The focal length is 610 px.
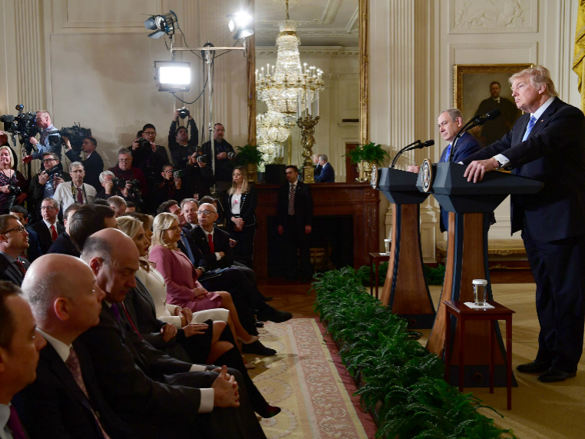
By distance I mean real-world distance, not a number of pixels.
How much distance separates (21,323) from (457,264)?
2614 mm

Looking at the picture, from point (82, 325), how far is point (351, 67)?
25.2ft

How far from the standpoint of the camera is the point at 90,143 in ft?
25.9

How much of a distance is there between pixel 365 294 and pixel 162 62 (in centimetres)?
434

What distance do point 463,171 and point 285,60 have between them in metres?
5.81

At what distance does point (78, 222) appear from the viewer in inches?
99.3

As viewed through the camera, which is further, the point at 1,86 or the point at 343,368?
the point at 1,86

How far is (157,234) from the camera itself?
3.99 metres

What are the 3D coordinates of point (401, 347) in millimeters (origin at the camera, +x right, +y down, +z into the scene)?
(600, 708, 3364)

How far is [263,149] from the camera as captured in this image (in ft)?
28.0

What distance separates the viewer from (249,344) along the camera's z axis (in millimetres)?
4435

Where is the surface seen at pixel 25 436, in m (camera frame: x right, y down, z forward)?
(-0.59, 0.48, 1.36)

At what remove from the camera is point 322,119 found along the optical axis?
28.4ft

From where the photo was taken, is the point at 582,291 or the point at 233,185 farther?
the point at 233,185

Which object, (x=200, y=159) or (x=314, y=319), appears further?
(x=200, y=159)

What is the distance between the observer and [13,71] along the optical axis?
8325 mm

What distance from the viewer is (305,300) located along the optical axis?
22.0 feet

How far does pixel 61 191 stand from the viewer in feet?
22.2

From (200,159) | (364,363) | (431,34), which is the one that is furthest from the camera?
(431,34)

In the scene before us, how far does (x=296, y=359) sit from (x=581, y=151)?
2.28m

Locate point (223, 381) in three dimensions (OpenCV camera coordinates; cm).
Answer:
(-25, 58, 218)

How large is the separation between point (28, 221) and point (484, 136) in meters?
6.17

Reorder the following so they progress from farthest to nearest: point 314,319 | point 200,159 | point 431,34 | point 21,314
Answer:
point 431,34 → point 200,159 → point 314,319 → point 21,314
